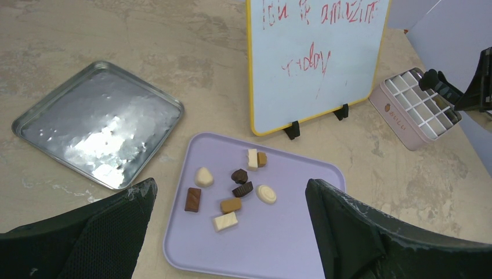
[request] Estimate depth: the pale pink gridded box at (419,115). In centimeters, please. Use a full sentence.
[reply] Measured from the camera, the pale pink gridded box at (419,115) is 59.2 centimeters away.
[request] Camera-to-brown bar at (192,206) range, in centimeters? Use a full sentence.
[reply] From where the picture was taken, the brown bar at (192,206) is about 37.5 centimeters away.
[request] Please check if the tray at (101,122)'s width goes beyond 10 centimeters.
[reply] yep
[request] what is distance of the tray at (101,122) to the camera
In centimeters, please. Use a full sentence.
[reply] The distance from the camera to the tray at (101,122) is 40.2 centimeters.
